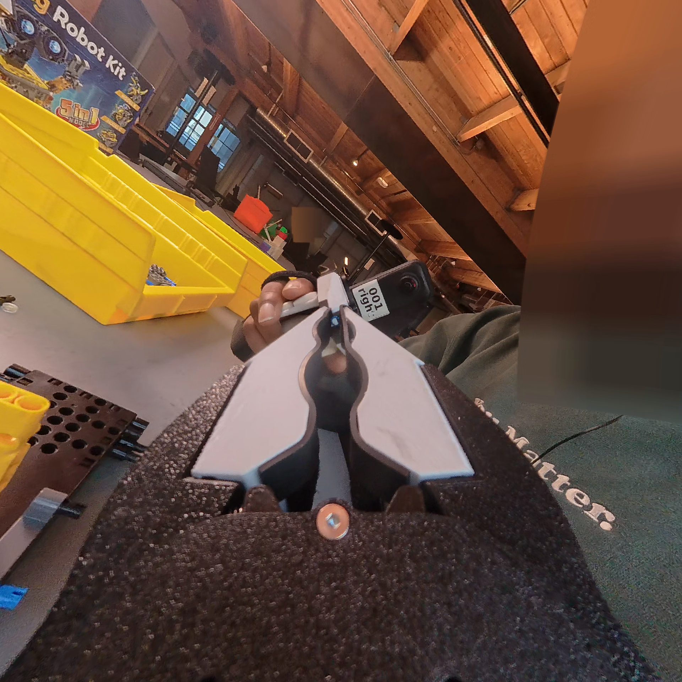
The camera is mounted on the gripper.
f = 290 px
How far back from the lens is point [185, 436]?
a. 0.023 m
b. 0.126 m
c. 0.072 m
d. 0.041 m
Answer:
c.
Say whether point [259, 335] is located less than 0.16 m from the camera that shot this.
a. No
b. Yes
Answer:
a.
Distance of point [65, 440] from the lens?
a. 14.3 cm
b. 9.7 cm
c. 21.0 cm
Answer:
a.
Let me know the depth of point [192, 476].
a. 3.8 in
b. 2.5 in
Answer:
b.
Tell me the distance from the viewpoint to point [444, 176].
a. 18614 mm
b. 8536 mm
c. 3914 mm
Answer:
c.
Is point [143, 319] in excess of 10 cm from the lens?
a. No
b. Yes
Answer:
b.
